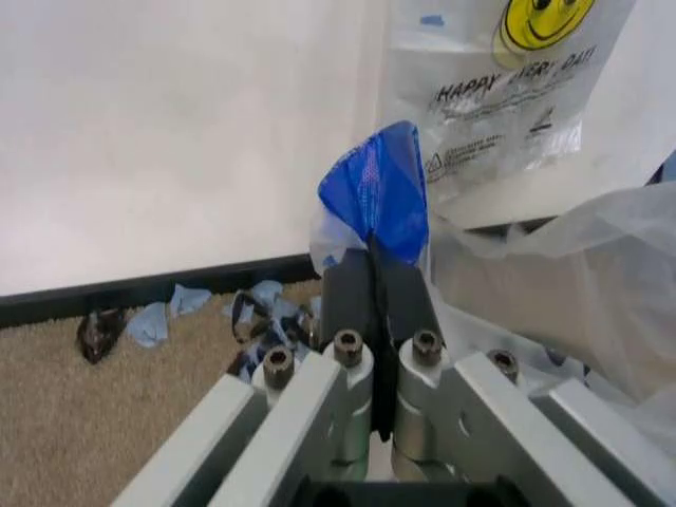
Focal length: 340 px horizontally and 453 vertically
(1) Please compare the spot at pixel (142,359) and the spot at pixel (130,63) and say which is nearer to the camera. Answer in a sentence.
Solution: That's the spot at pixel (130,63).
(2) What distance separates the spot at pixel (102,201) from the camera? (in millimeters) Tell me briefly.
Solution: Depth: 389 millimetres.
(3) Judging by depth only, is the spot at pixel (289,270) nearer to the viewer than the spot at pixel (111,171)?
Solution: No.
(4) If you measured straight from the spot at pixel (289,270) to the spot at pixel (248,336) with a ruler, what would you get? (in millimeters) Tell me briefly.
Solution: Around 98 millimetres.
(5) Estimate, in the real 3D scene, the distance from the spot at pixel (301,285) to the spot at pixel (130,63). (in millimeters) Answer in a sentence.
Solution: The distance is about 327 millimetres.
(6) How far does the spot at pixel (248,336) lie from the point of view of this shot? (in millimeters) Tell me briefly.
Solution: Approximately 506 millimetres.
(7) What's the z-distance of the spot at pixel (301,285) from the camera? (in millimeters) Tell me briefly.
Solution: 556 millimetres or so.
(8) Estimate the real-world distance between the spot at pixel (142,359) and the spot at pixel (111,171). (in millimeters) Tell me briefly.
Solution: Somewhere around 211 millimetres.
